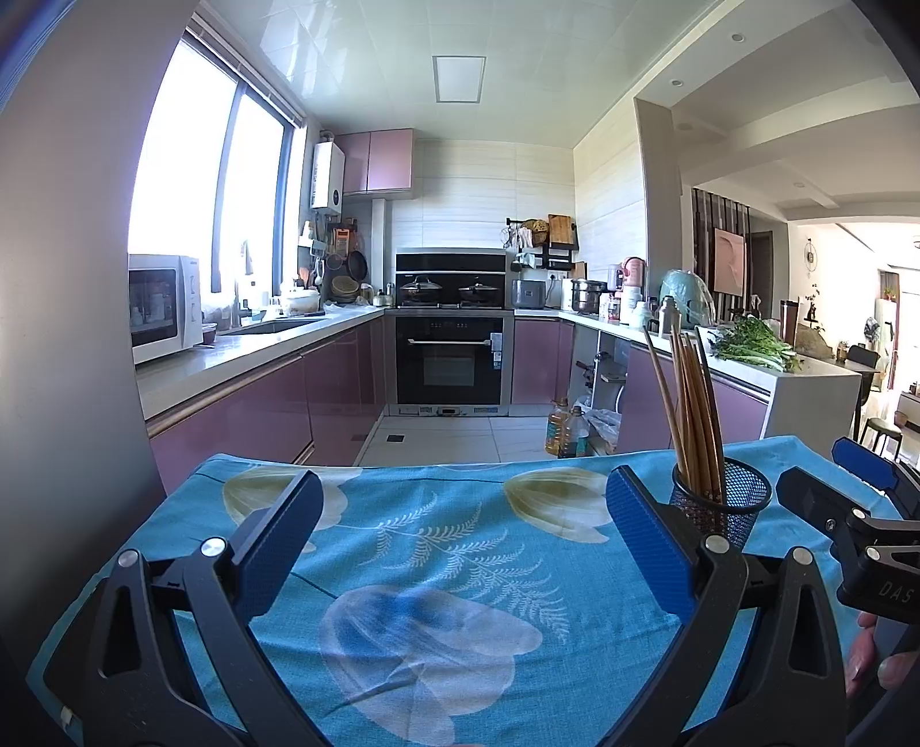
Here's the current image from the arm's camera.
Input: What would you say the width of the built-in oven seen at <452, 361> is? A rough figure will do.
Output: 32 inches.
Input: Report the depth value at the microwave seen at <164, 284>. A rough figure will do.
Output: 23 inches.
Input: how far between the blue cloth seen at <461, 603> and the microwave seen at <164, 284>
A rough figure will do.
Output: 34 inches.
